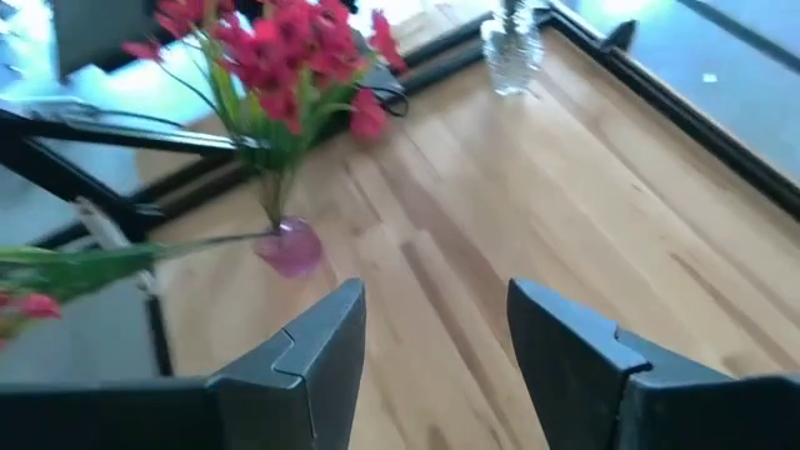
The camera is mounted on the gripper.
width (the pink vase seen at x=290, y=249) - 6.6 cm
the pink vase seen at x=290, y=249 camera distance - 48.2 cm
